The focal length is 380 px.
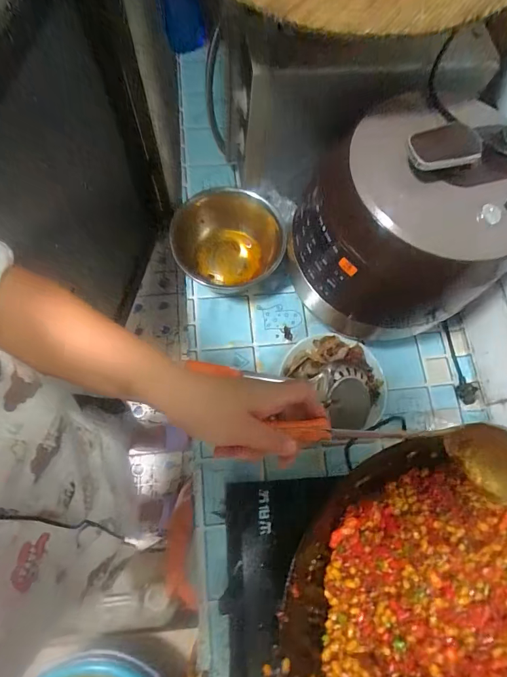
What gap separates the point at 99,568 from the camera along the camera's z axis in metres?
0.385

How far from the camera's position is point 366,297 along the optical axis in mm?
520

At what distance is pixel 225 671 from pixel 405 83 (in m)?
0.822

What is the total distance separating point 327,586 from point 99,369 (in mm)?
344

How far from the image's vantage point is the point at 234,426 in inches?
11.26

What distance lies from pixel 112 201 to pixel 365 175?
0.404 m

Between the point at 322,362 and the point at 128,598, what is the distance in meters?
0.744

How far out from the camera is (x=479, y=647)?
38.5 cm

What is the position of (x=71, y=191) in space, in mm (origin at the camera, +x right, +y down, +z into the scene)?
(-299, -241, 620)

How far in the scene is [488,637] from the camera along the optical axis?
1.264ft

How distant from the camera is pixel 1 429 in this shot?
0.878 feet

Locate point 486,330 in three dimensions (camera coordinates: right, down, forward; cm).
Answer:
(40.5, -1.4, 65.7)

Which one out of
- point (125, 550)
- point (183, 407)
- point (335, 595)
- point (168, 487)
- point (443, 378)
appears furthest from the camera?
point (168, 487)

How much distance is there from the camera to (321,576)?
16.92 inches

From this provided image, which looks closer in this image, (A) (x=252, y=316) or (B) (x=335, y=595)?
(B) (x=335, y=595)

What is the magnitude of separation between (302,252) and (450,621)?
470 mm

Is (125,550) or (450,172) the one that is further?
(125,550)

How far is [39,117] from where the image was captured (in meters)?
0.536

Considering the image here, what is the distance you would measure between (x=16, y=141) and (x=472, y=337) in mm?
818

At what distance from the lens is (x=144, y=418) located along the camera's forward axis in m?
1.335

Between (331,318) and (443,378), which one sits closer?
(331,318)

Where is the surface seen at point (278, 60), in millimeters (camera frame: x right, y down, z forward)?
(31, -354, 481)

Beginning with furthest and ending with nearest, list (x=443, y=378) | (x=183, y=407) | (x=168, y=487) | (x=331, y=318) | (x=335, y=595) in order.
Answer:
(x=168, y=487) > (x=443, y=378) > (x=331, y=318) > (x=335, y=595) > (x=183, y=407)
